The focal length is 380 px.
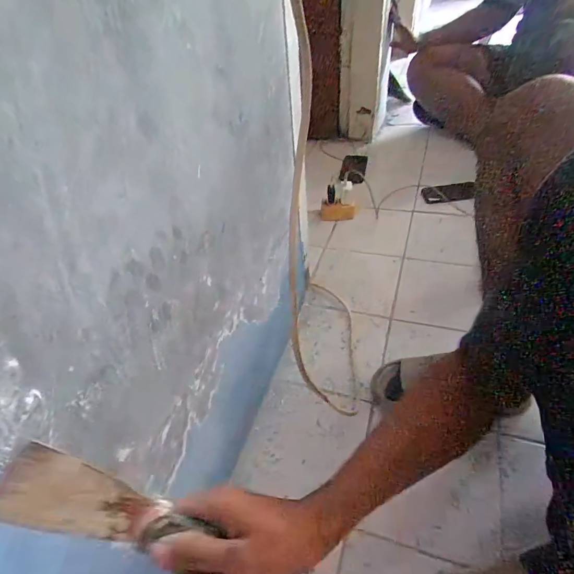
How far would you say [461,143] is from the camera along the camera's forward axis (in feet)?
3.860

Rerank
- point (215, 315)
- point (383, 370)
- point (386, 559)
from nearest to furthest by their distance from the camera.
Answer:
point (215, 315) → point (386, 559) → point (383, 370)

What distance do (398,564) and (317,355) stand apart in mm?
357

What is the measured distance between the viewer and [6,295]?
0.693 feet

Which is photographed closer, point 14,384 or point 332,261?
point 14,384

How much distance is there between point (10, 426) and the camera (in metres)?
0.227

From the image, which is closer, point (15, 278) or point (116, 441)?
point (15, 278)

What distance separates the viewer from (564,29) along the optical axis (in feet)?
2.835

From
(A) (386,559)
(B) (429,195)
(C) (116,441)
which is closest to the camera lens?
(C) (116,441)

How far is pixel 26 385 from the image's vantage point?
0.233m

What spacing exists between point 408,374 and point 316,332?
0.212m

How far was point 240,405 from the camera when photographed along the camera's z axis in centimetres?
69.5

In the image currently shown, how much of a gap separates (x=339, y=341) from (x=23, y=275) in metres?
0.630

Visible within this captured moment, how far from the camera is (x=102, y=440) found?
306 millimetres

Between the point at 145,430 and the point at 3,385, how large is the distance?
0.569 feet

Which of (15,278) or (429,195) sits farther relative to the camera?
(429,195)

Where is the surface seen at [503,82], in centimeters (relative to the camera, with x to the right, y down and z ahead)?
(61.3, -57.9, 106.7)

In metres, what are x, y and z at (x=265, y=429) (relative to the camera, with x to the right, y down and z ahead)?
(-0.038, 0.253, 0.669)

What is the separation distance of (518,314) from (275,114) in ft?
1.400

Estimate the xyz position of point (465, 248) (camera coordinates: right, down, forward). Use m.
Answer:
(0.447, -0.097, 0.946)

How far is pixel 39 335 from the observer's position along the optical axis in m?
0.234

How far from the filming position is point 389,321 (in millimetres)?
814

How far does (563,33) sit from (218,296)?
1.000m
